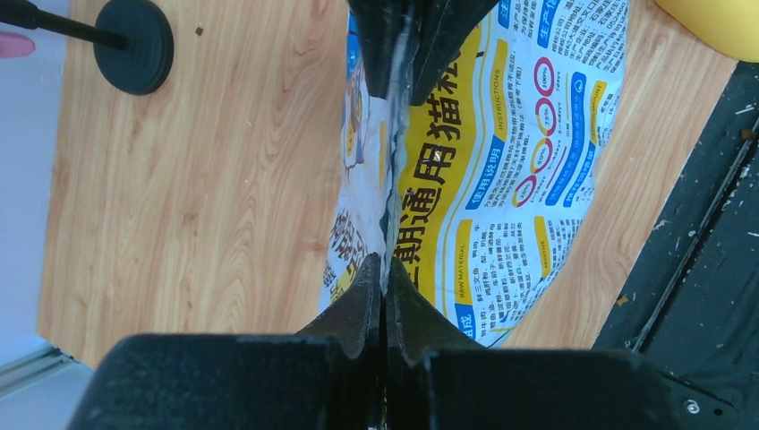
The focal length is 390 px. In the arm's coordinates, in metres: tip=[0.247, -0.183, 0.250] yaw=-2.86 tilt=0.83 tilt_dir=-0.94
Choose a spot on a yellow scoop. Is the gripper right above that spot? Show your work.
Yellow scoop: at (720, 20)
Spot straight below the gripper: (468, 210)
Gap right in the image ~ 0.177 m
Gap up in the image ~ 0.148 m
Image right, in the arm's axes = (cos(yaw), sin(yaw)) = (cos(-2.86), sin(-2.86)) = (-0.961, -0.278)
Image up, in the arm's axes = (-sin(yaw), cos(yaw)) = (0.278, -0.961)
Move = gap right * image right + gap up * image up = 0.177 * (-0.961, -0.278) + 0.148 * (0.278, -0.961) = (-0.129, -0.191) m
New position = tip + move = (0.247, -0.183) + (-0.129, -0.191) = (0.118, -0.374) m
Distance to move = sqrt((-0.129)**2 + (-0.191)**2) = 0.230 m
Lined up (within 0.02 m)? 0.230 >= 0.02, so no
